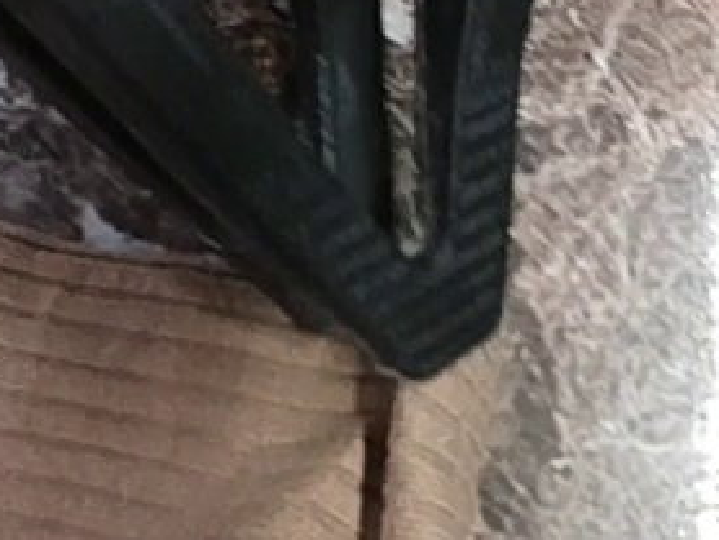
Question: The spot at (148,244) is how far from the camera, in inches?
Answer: 5.9 inches

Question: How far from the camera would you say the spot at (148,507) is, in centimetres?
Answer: 13.5 centimetres

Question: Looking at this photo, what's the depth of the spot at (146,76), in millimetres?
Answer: 77 millimetres

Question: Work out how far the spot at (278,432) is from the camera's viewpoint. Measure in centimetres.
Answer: 13.6 centimetres

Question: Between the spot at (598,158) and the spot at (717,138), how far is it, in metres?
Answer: 0.022 metres

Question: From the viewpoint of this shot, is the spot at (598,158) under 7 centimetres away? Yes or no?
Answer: no

